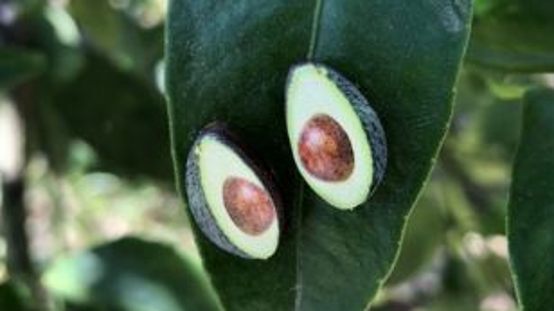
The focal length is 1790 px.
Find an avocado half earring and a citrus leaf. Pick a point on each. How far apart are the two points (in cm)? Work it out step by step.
Avocado half earring: pixel (333, 135), depth ≈ 23.1 cm
Citrus leaf: pixel (340, 8), depth ≈ 23.9 cm
Offset across the image ≈ 1.7 cm
Depth offset = 23.9 − 23.1 = 0.8 cm
Distance = √(offset across the image² + depth offset²) = √(1.7² + 0.8²) = 1.9 cm
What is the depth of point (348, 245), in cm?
23.9
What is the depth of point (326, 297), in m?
0.241
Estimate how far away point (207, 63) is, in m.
0.243
